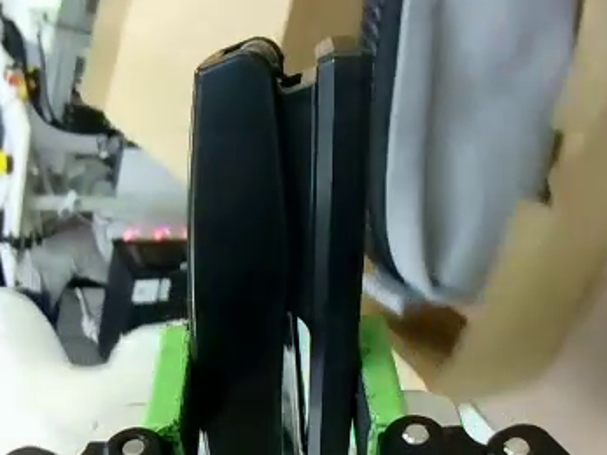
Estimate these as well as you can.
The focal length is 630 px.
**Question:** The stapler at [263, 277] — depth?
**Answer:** 12.8 cm

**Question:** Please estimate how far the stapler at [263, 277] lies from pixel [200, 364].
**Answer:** 2.5 cm

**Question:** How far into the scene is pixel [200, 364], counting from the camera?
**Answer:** 13.4 cm

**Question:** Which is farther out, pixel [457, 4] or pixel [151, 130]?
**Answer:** pixel [151, 130]

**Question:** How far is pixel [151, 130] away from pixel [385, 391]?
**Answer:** 35.3 cm

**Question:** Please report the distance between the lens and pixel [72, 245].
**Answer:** 218.4 cm

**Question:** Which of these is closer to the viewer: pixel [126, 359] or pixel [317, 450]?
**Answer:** pixel [317, 450]

